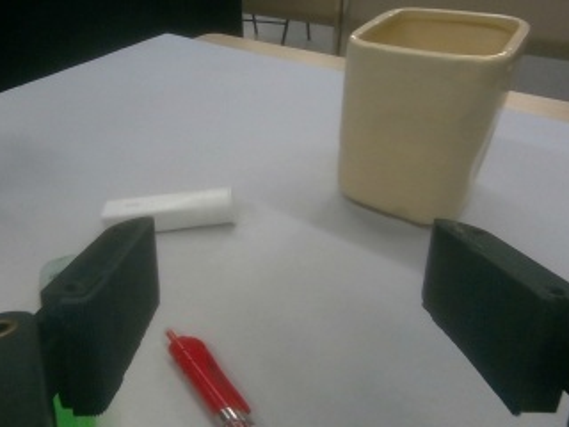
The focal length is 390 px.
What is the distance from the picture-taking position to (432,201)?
0.809 feet

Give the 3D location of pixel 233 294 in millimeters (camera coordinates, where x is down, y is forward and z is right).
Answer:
(47, 221, -29)

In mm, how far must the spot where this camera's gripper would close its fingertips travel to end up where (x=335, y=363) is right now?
104

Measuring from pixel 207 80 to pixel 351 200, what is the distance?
0.27 meters

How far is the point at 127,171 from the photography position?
318mm

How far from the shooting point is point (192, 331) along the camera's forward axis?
203 millimetres

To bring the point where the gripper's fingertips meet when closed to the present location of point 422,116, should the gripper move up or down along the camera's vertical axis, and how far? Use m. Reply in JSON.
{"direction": "up", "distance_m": 0.059}

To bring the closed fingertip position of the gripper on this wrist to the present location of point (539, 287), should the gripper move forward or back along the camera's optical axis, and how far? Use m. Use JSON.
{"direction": "back", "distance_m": 0.042}

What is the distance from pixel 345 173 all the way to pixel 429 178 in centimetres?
5.5

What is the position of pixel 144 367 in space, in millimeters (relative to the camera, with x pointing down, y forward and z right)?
(77, 187, -69)

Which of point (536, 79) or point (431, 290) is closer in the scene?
point (431, 290)

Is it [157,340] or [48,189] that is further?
[48,189]

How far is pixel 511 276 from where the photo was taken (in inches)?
2.96

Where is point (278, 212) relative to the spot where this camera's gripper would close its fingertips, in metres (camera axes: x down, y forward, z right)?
(-0.007, 0.162, -0.005)

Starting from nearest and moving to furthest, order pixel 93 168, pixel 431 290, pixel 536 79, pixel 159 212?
1. pixel 431 290
2. pixel 159 212
3. pixel 93 168
4. pixel 536 79

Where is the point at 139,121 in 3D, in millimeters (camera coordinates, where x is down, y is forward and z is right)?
(-94, 386, -149)

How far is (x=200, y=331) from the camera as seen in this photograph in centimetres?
20.3

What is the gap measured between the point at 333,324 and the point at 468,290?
12.7 centimetres

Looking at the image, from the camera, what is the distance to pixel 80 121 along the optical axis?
0.39m

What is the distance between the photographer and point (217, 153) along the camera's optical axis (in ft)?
1.10

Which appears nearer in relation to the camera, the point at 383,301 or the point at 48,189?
the point at 383,301

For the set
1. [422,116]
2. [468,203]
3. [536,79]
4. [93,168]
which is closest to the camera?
[422,116]

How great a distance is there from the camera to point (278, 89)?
1.429 feet

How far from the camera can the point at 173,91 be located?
17.37 inches

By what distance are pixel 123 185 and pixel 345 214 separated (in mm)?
177

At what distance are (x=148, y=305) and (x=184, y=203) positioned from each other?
0.17 metres
